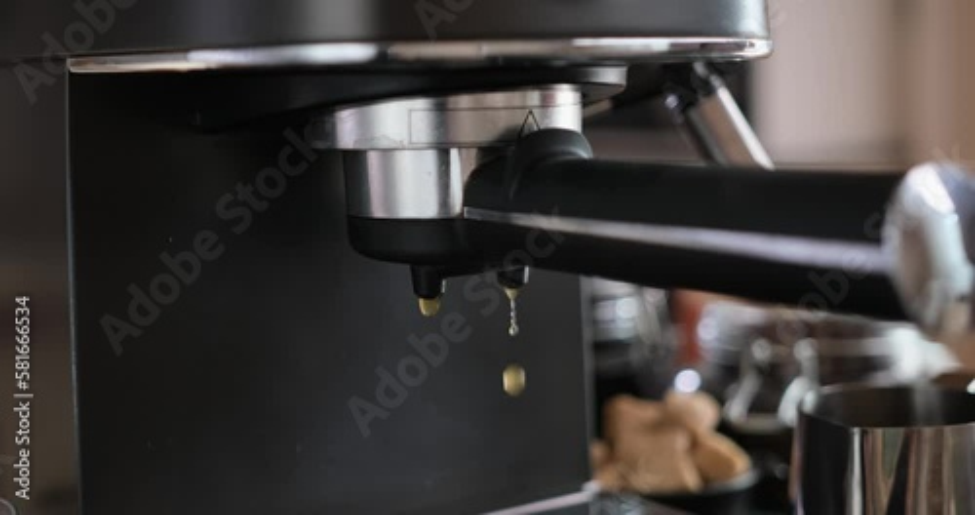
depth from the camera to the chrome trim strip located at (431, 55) Around 0.623 metres
